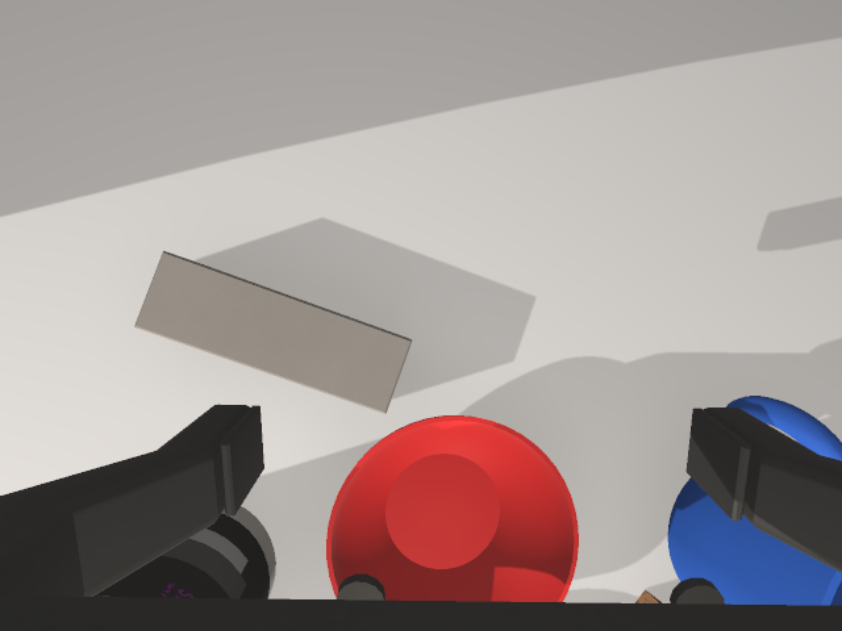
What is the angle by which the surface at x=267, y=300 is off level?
0 deg.

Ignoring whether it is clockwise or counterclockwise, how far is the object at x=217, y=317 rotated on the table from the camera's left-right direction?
20 deg.

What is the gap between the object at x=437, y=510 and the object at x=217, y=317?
0.3 inches.

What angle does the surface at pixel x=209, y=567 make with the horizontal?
90 deg.

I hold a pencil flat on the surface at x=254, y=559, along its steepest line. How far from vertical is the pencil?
0 deg.

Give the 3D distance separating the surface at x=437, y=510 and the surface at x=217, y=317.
5.0 inches.

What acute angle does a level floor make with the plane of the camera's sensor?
5 deg.

